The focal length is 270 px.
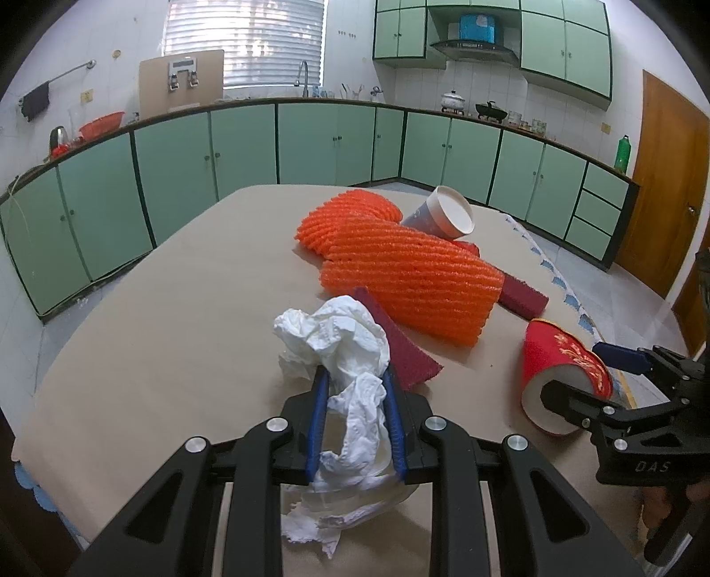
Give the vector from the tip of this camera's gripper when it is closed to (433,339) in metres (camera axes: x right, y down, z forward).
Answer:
(0.057, -0.008, 0.059)

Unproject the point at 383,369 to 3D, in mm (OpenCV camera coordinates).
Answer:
(11, 27, 107)

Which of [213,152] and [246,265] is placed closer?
[246,265]

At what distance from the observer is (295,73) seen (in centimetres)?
160.3

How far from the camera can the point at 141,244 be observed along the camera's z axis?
1097 mm

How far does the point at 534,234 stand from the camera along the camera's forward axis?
5.672 feet

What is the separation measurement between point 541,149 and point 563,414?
7.042ft

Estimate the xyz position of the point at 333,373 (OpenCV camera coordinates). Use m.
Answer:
(-0.009, 0.028, 0.106)

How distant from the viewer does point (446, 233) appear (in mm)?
218

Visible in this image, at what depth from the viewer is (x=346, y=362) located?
0.105 metres

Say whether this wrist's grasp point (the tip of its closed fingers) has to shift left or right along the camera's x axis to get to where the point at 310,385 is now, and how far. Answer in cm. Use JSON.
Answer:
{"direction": "left", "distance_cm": 2.6}

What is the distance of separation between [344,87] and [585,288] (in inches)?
99.94

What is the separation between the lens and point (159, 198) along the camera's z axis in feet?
3.495

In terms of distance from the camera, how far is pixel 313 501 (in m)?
0.079

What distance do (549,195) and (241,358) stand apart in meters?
2.205

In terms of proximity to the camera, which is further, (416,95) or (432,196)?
(416,95)

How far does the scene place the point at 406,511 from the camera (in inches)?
3.93

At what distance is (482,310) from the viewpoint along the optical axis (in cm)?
16.2

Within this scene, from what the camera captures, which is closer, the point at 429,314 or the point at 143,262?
the point at 429,314

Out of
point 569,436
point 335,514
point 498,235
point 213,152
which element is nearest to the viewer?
point 335,514

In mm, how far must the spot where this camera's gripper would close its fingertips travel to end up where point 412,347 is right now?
42

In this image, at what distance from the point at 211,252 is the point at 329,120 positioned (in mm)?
1757

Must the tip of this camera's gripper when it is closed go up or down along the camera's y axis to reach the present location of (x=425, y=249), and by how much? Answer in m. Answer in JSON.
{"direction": "up", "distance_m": 0.071}

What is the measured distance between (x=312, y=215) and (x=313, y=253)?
41 mm

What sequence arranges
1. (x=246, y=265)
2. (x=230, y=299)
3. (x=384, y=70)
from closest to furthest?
1. (x=230, y=299)
2. (x=246, y=265)
3. (x=384, y=70)

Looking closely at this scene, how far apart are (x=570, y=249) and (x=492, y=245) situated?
6.413 feet

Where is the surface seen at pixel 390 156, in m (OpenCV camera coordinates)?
(0.318, -1.313, 2.196)
